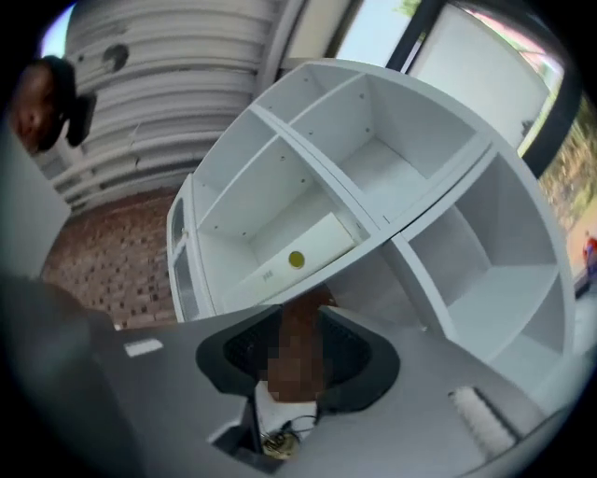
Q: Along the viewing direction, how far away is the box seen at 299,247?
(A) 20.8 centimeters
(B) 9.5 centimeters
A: (A)
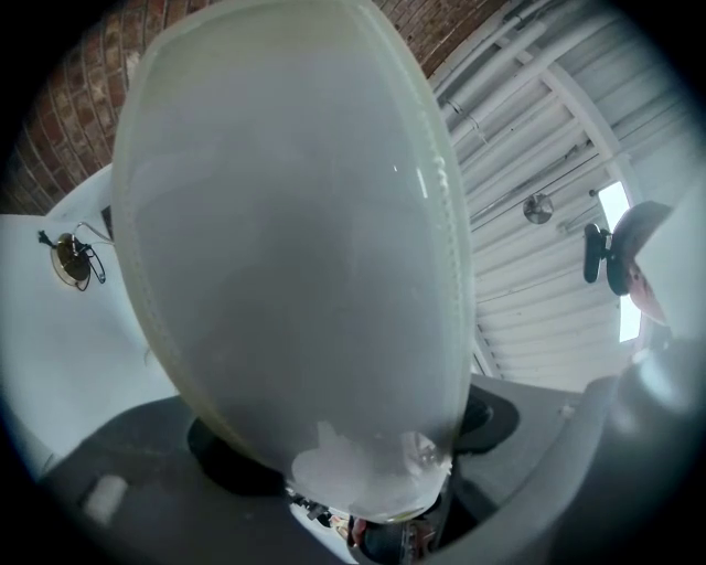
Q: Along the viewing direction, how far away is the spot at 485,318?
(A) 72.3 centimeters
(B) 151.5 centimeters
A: (B)
